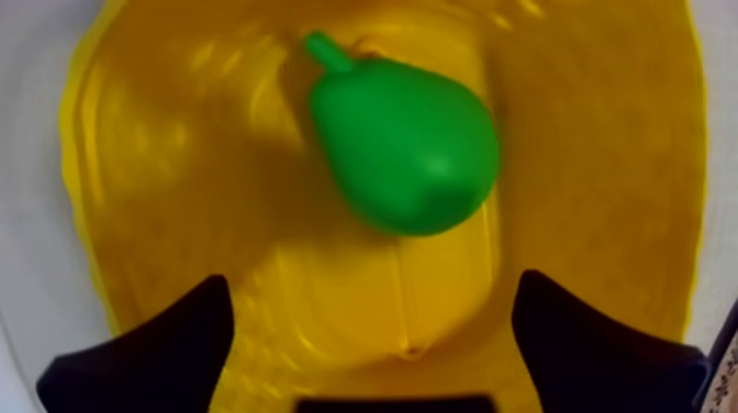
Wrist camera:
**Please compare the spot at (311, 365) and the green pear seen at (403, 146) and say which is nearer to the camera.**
the green pear seen at (403, 146)

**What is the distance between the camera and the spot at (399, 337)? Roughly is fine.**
about 0.23m

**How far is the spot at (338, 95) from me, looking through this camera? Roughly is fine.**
about 0.15m

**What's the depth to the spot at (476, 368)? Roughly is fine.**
about 0.22m

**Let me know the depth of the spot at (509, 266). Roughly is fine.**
about 0.22m

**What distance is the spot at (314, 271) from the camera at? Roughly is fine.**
about 0.22m

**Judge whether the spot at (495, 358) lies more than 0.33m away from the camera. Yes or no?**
no

